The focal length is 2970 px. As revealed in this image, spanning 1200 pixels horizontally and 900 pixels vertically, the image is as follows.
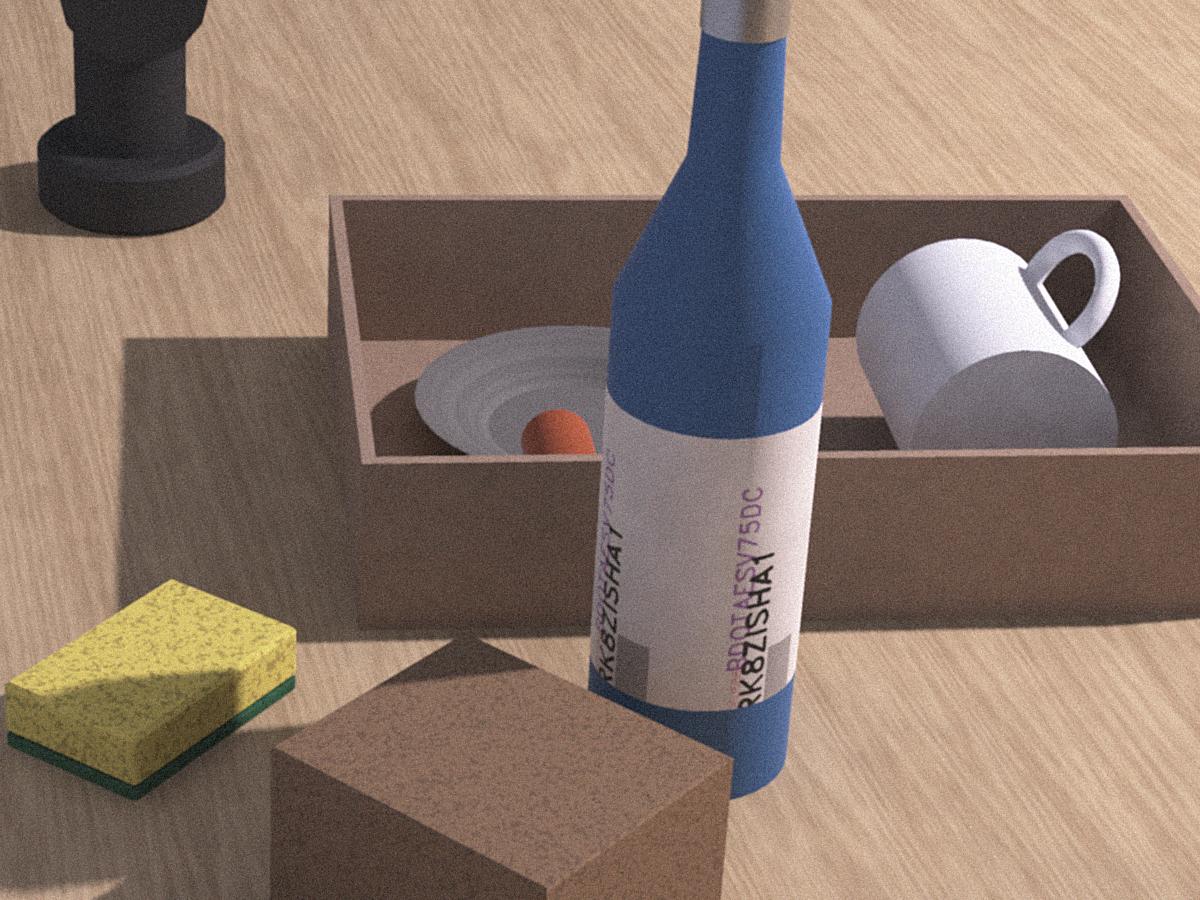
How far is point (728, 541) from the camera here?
1.029m

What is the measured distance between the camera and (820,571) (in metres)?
1.187

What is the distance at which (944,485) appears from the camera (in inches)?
46.29

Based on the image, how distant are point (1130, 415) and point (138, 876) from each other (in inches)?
21.96

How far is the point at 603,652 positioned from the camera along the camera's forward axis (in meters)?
1.074

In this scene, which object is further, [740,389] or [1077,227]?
[1077,227]

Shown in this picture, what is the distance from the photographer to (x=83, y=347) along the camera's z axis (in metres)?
1.380

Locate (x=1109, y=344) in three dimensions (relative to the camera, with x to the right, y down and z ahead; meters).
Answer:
(0.245, -0.051, 1.430)

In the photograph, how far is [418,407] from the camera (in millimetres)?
1298

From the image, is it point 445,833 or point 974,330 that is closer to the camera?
point 445,833

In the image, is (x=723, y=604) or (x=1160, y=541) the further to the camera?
(x=1160, y=541)

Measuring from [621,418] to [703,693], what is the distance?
10.7 centimetres

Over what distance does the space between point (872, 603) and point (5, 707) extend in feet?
1.133

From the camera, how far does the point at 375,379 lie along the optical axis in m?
1.361

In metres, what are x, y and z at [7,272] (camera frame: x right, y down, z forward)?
(-0.289, -0.087, 1.448)

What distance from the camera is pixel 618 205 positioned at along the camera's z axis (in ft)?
4.527

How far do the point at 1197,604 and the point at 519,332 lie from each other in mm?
341

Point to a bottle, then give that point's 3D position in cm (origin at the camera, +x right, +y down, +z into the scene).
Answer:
[714, 421], at (3.9, -1.0, 100.7)

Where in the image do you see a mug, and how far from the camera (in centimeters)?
(987, 349), 122.5 centimeters
